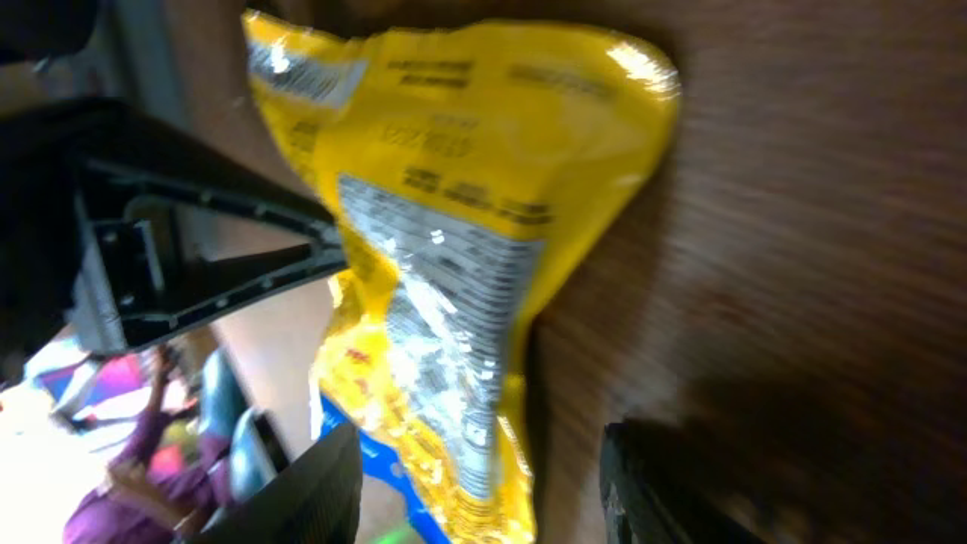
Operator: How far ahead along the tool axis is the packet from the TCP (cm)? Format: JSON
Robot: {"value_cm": 2}
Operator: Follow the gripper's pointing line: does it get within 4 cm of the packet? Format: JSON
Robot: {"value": false}
